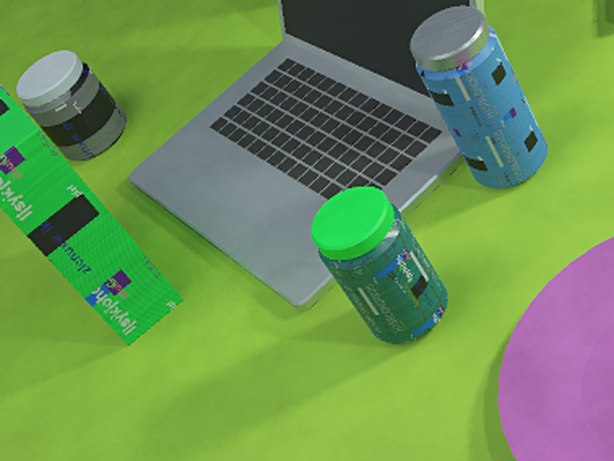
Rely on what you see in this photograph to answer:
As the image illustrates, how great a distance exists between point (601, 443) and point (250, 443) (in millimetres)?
284

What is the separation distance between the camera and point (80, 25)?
1580 mm

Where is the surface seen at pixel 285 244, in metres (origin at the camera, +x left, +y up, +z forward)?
(0.019, -0.012, 1.063)

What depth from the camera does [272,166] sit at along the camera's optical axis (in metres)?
1.15

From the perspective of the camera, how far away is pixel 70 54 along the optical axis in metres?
1.30

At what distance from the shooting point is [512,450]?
2.581 ft

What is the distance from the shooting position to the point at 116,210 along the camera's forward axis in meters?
1.25

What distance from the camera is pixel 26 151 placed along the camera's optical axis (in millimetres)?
965

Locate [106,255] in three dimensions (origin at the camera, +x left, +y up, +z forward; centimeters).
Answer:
(16.8, -2.1, 103.8)

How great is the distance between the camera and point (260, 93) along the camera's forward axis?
4.092 ft

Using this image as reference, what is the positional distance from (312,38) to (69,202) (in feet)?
1.18

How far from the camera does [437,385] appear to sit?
88.6cm
